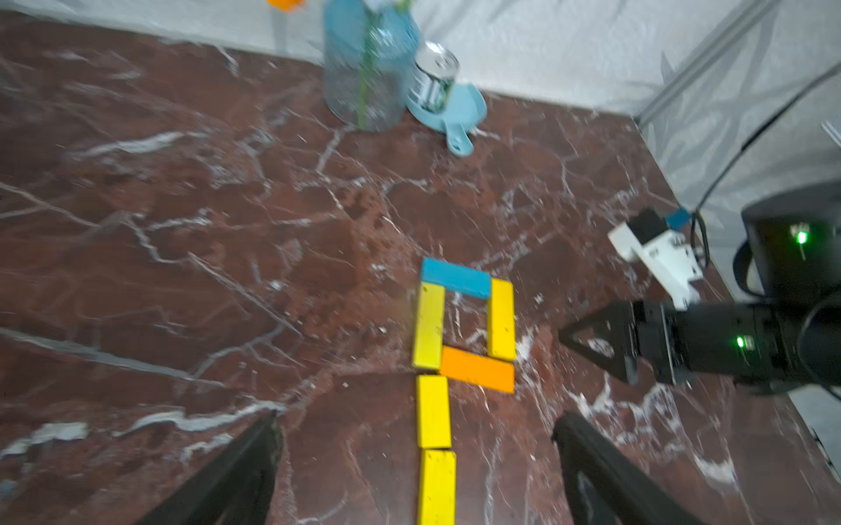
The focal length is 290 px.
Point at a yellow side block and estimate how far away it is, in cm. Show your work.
Location: (500, 305)
Opposite edges: (501, 280), (501, 359)
Apparent size = 359 - 280 = 79 px
True size ~ 9.2 cm
Distance = focal length * true size / apparent size = 290 * 9.2 / 79 = 33.8 cm
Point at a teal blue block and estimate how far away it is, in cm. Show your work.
Location: (462, 279)
Opposite edges: (422, 269), (490, 287)
Apparent size = sqrt((490 - 422)**2 + (287 - 269)**2) = 70 px
True size ~ 9.1 cm
Distance = focal length * true size / apparent size = 290 * 9.1 / 70 = 37.7 cm
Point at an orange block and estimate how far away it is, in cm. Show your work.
Location: (465, 367)
Opposite edges: (441, 360), (514, 379)
Apparent size = sqrt((514 - 441)**2 + (379 - 360)**2) = 75 px
True size ~ 8.6 cm
Distance = focal length * true size / apparent size = 290 * 8.6 / 75 = 33.3 cm
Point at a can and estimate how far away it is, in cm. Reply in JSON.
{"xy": [436, 62], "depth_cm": 45.1}
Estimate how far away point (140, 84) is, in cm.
37.3
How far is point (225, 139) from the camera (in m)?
0.373
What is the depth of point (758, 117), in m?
0.554
